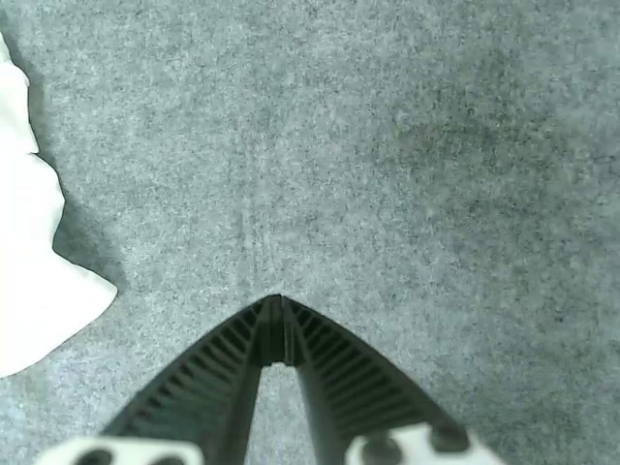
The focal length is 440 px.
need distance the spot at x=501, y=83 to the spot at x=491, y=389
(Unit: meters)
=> 0.172 m.
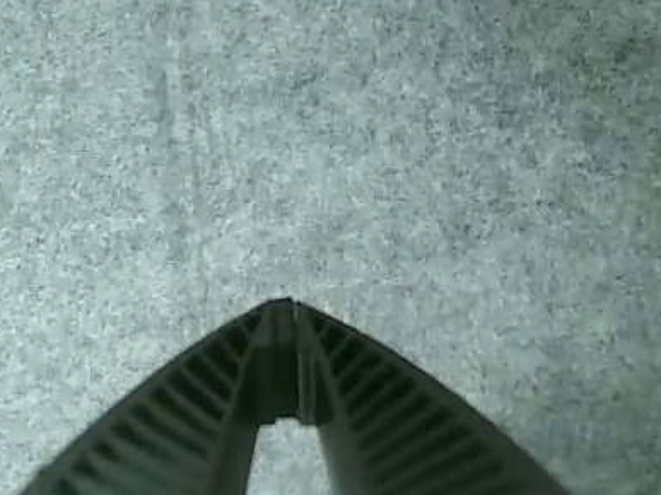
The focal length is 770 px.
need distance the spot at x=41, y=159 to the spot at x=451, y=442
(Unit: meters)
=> 0.182 m.
